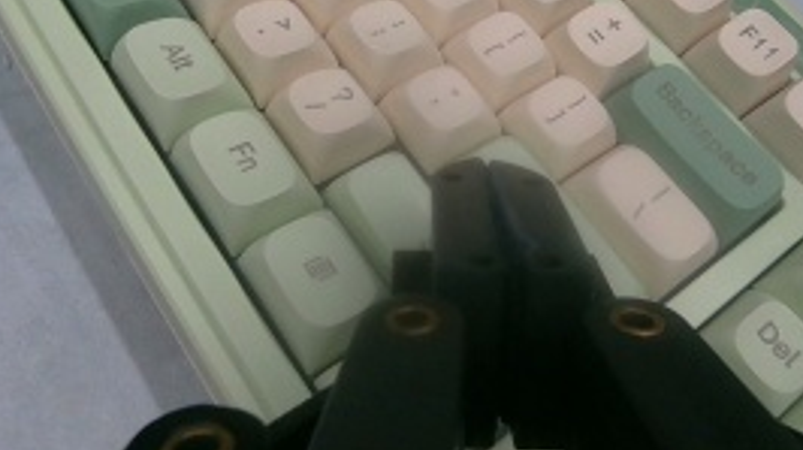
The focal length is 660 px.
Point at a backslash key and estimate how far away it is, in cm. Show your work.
Location: (650, 206)
Opposite edges: (598, 162), (692, 272)
Size in pixels = sqrt((692 - 598)^2 + (272 - 162)^2) = 145 px
Real size ≈ 2.6 cm
Depth = focal length * real size / size in pixels = 660 * 2.6 / 145 = 11.8 cm
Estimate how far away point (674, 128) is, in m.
0.125
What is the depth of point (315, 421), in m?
0.068
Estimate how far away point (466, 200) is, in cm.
9.0
